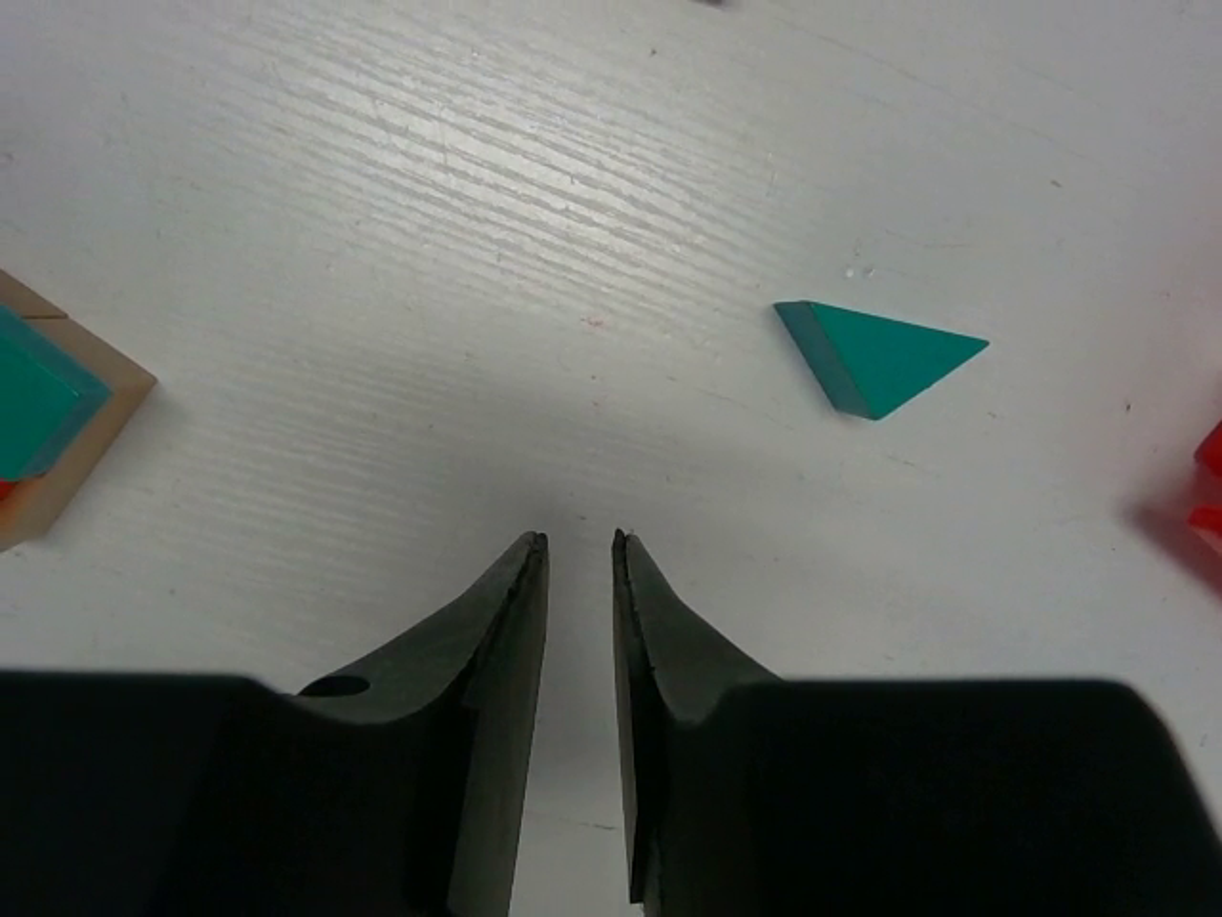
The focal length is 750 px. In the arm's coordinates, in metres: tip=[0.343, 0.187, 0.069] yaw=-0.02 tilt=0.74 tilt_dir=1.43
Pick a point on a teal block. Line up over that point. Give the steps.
Teal block: at (871, 363)
Where the gripper would land: (567, 499)
Error right in the picture ≈ 0.072 m
Error up in the picture ≈ 0.037 m
Picture right, in the arm's axes = (cos(yaw), sin(yaw)) = (cos(-0.02), sin(-0.02)) = (1.000, -0.020)
Picture up, in the arm's axes = (-sin(yaw), cos(yaw)) = (0.020, 1.000)
Move = error right · picture right + error up · picture up = 0.072 · (1.000, -0.020) + 0.037 · (0.020, 1.000) = (0.073, 0.036) m
New position = tip + move = (0.343, 0.187) + (0.073, 0.036) = (0.416, 0.223) m
Length of the move = √(0.073² + 0.036²) = 0.081 m
Lined up to begin with (within 0.02 m)? 0.081 ≥ 0.02, so no
